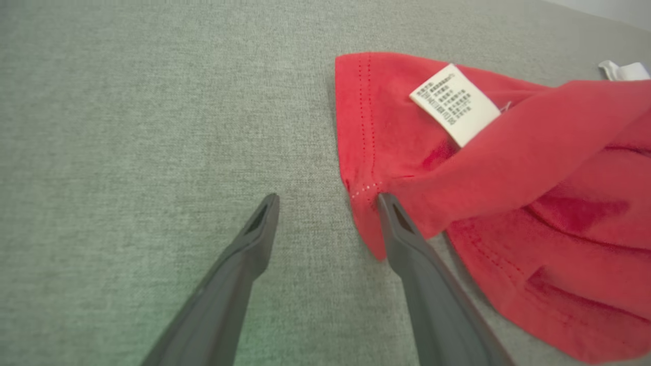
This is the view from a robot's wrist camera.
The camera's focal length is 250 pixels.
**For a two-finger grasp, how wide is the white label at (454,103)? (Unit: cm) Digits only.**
3.3

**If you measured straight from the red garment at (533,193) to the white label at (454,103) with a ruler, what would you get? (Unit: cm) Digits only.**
5.0

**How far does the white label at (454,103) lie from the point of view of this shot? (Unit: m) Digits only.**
0.110

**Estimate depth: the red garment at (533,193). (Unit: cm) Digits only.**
9.7

